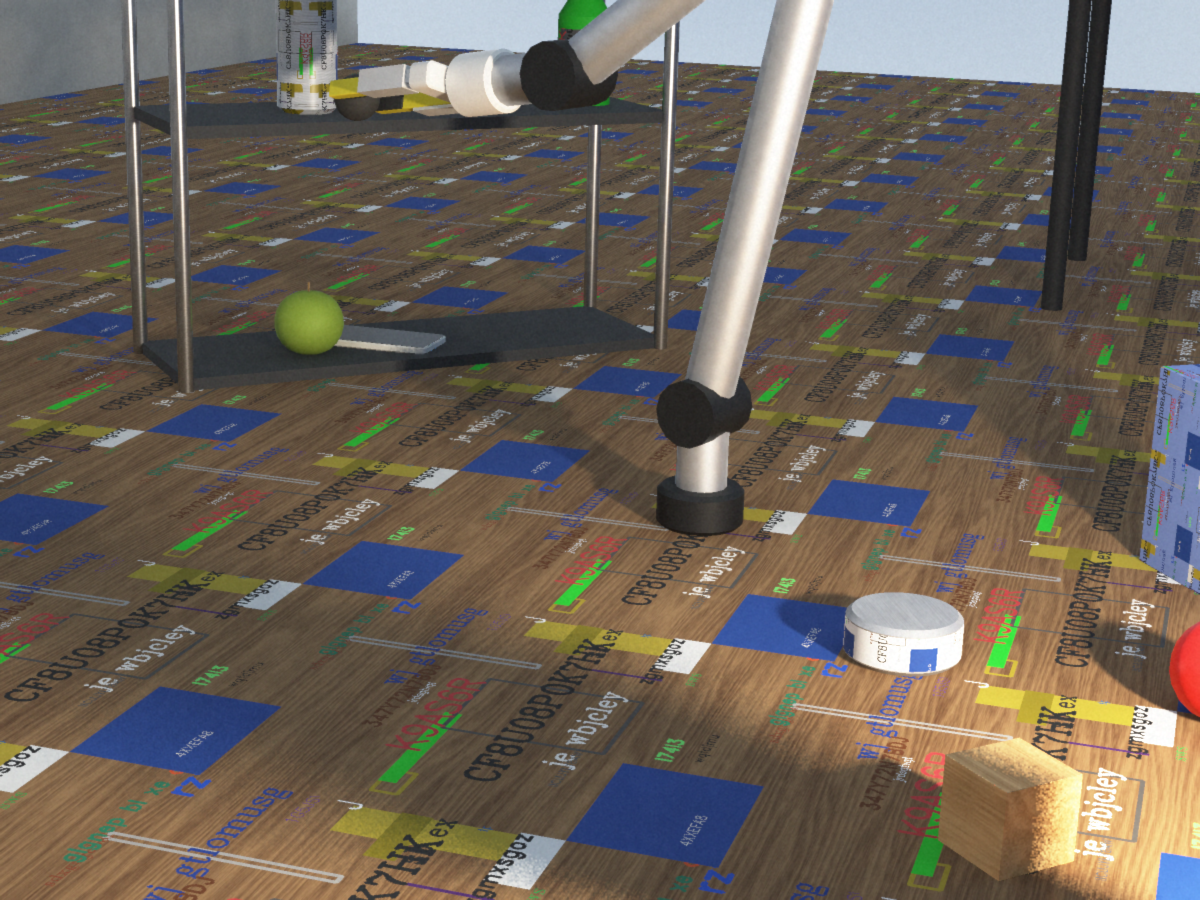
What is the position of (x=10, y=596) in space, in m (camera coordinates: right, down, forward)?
(-0.448, 0.111, 1.520)

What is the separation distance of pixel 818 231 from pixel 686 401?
153.9 cm

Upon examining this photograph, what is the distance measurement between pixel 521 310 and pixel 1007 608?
1.110 metres

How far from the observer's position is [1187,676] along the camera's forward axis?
1.337 m

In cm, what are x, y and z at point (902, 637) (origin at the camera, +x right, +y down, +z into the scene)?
(21.3, 13.2, 140.9)

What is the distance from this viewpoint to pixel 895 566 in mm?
1645

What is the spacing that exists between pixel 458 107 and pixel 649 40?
202mm

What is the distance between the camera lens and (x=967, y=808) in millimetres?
1152

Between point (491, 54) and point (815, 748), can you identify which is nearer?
point (815, 748)

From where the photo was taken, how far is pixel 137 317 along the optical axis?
2.251 metres

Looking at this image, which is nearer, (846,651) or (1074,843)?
(1074,843)

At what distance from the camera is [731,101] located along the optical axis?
192.59 inches

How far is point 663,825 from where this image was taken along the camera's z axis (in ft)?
3.901

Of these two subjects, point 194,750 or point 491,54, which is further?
point 491,54

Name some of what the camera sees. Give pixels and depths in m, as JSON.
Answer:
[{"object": "can", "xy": [903, 634], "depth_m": 1.410}]

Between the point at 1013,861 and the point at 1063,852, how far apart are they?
37 millimetres

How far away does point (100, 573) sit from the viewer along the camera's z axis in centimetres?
157.4

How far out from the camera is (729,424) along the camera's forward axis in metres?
1.696
